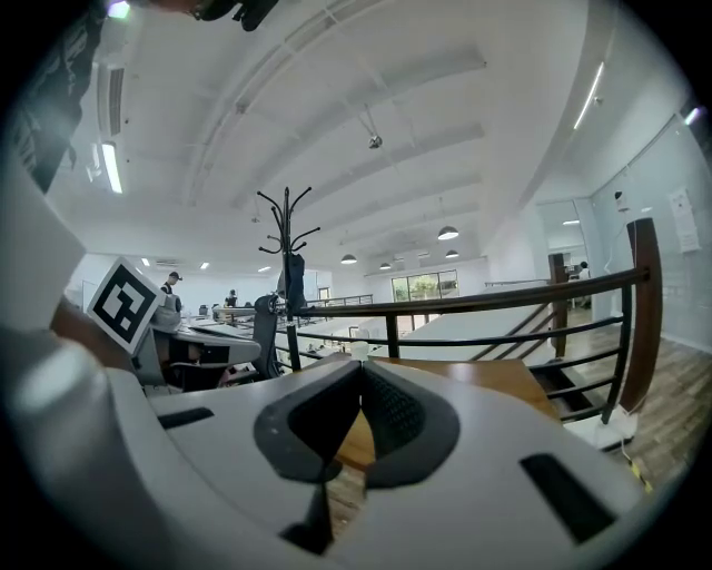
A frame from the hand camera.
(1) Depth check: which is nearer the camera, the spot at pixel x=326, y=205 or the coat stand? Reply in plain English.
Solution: The coat stand, it seems.
